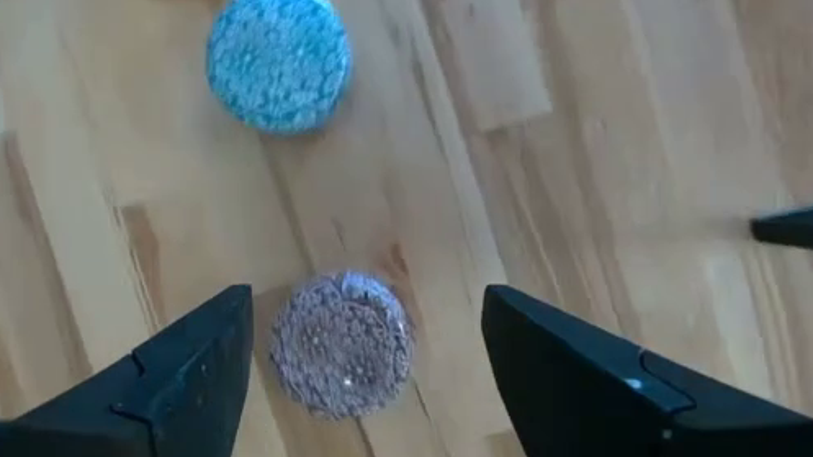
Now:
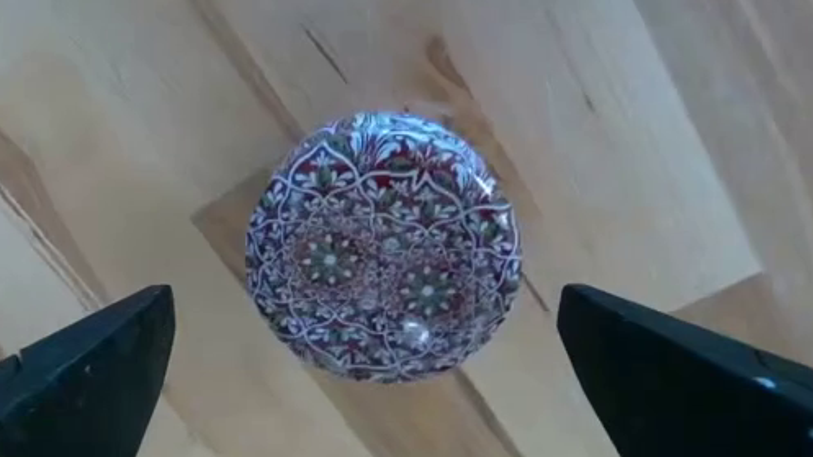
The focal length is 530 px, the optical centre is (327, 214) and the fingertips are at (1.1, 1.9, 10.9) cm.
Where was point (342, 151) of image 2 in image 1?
[337, 288]
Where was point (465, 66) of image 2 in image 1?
[409, 264]
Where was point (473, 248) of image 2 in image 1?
[387, 353]
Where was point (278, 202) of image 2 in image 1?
[299, 304]
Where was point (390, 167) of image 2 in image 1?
[357, 302]
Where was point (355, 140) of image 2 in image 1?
[344, 284]
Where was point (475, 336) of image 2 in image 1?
[377, 401]
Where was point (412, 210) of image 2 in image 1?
[361, 326]
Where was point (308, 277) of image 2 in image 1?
[302, 346]
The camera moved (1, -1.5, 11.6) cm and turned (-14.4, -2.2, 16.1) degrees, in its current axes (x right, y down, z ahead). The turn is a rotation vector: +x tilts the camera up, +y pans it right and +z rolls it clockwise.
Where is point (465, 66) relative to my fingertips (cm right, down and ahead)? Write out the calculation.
Match in image 1: (409, 264)
Lens distortion: small
With the camera's turn undone = (409, 264) rotated by (14.4, 2.2, -16.1) degrees = (423, 103)
Parallax in x = 423 - 465 = -42 px
Pixels from centre = 423 - 327 = 96 px
Depth = (focal length * move right - pixels from centre * move ahead) / parallax = (530 * 1 - 96 * 11.6) / (-42) = (530 - 1113.6) / (-42) = -583.6 / (-42) = 13.9 cm
Right of the camera = (x - centre x) * depth / focal length = (465 - 327) * 13.9 / 530 = 3.6 cm
Down from the camera = (y - centre y) * depth / focal length = (66 - 214) * 13.9 / 530 = -3.9 cm
Offset = (right, down, depth) - fingertips = (3.6, -3.9, 13.9) - (1.1, 1.9, 10.9) = (2.5, -5.8, 3.0) cm
Is that point where the fingertips would close? no
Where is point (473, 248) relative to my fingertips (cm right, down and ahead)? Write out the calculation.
Match in image 1: (387, 353)
Lens distortion: small
With the camera's turn undone = (387, 353) rotated by (14.4, 2.2, -16.1) degrees = (423, 195)
Parallax in y = 195 - 248 = -53 px
Pixels from centre = 195 - 214 = -19 px
Depth = (focal length * move down - pixels from centre * move ahead) / parallax = (530 * (-1.5) - (-19) * 11.6) / (-53) = (-795 - (-220.4)) / (-53) = -574.6 / (-53) = 10.8 cm
Right of the camera = (x - centre x) * depth / focal length = (473 - 327) * 10.8 / 530 = 3.0 cm
Down from the camera = (y - centre y) * depth / focal length = (248 - 214) * 10.8 / 530 = 0.7 cm
Offset = (right, down, depth) - fingertips = (3.0, 0.7, 10.8) - (1.1, 1.9, 10.9) = (1.9, -1.2, -0.1) cm
Is that point where the fingertips would close? maybe
